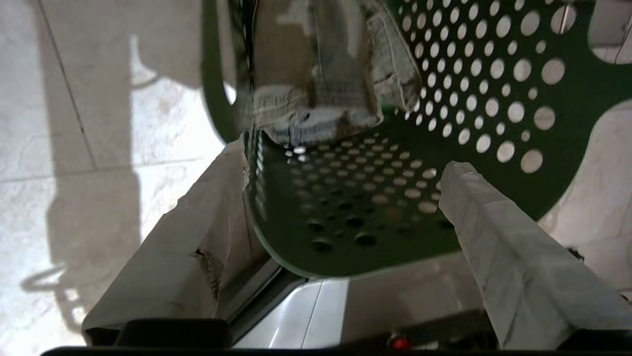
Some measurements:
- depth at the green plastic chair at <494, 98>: 336 mm
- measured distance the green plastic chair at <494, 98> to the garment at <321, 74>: 184 mm
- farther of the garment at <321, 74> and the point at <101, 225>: The point at <101, 225>
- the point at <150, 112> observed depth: 473 mm
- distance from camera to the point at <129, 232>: 521 mm
